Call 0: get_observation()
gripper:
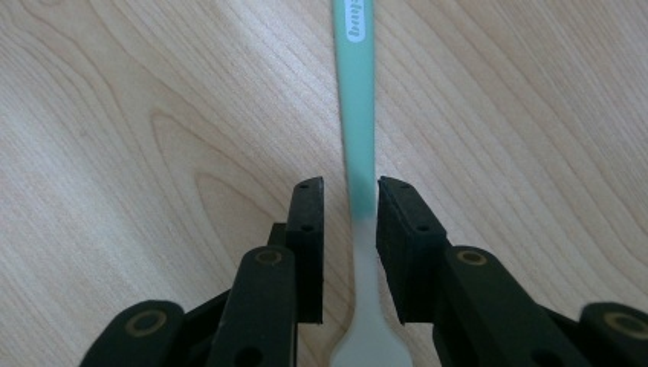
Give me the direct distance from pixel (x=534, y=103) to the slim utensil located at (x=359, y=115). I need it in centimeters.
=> Approximately 7.1cm
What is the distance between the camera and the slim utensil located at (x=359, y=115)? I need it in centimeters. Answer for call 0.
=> Approximately 12.6cm
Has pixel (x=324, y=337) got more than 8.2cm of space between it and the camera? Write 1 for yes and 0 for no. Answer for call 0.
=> 1
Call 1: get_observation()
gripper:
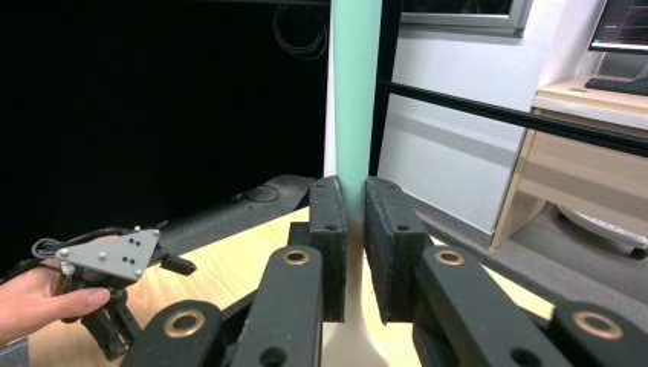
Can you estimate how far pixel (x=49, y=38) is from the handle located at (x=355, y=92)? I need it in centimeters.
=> Approximately 135.2cm
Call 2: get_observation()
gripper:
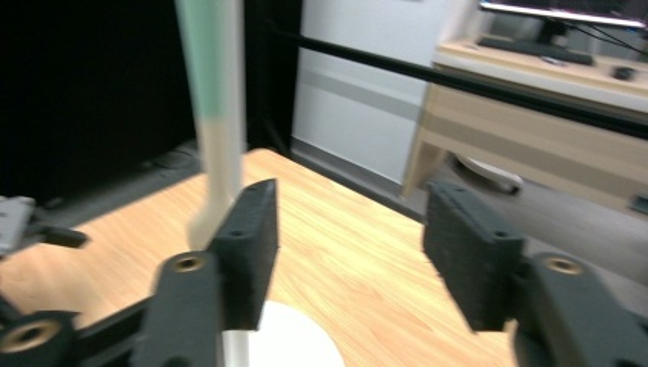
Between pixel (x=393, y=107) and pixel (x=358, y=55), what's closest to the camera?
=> Pixel (x=358, y=55)
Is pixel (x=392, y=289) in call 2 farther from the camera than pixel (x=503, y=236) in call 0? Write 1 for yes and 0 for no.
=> 1
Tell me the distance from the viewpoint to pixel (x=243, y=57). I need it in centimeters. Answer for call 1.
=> Approximately 146.6cm
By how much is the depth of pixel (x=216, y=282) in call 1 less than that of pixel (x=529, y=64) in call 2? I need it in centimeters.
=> 64.7cm
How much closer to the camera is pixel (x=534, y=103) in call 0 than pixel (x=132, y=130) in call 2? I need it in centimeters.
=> 135.5cm
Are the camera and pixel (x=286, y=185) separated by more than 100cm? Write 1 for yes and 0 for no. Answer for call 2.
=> 0
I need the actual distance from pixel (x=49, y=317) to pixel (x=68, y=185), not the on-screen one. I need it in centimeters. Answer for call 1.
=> Approximately 117.2cm
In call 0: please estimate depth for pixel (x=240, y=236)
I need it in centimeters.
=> Approximately 12.8cm
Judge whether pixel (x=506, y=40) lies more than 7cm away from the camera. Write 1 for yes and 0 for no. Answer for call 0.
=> 1
